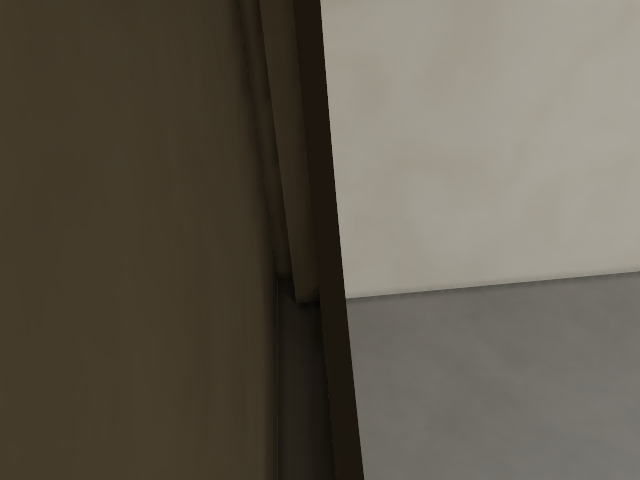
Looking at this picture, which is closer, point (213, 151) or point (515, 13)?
point (213, 151)

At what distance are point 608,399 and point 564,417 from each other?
0.579ft

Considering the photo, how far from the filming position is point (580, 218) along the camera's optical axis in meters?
2.239

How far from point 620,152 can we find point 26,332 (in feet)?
7.152

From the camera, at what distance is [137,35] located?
0.653m

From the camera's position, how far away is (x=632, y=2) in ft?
5.846

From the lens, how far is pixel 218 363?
964 mm

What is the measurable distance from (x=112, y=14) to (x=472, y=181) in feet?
5.658

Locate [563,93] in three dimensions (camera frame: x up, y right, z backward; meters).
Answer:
(0.495, 0.822, -1.939)

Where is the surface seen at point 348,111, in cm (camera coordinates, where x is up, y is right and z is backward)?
(43.2, 9.6, -193.0)

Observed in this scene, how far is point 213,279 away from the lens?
0.988m

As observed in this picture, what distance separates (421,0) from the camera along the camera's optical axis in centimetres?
174.1

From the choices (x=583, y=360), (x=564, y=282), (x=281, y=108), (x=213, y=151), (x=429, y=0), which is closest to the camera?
(x=213, y=151)

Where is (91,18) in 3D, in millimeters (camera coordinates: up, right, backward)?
(197, -203, -510)

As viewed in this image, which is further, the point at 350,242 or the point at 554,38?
the point at 350,242

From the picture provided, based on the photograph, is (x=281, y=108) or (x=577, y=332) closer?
(x=281, y=108)

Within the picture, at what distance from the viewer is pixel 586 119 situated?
199.9 centimetres

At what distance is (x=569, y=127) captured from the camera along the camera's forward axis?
6.604 feet

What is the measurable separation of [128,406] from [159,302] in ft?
0.498

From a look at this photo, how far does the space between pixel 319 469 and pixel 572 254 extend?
1.346m

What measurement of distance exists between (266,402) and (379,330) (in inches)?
28.03

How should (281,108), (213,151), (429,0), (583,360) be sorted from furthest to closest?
(583,360) → (281,108) → (429,0) → (213,151)

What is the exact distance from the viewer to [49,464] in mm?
362
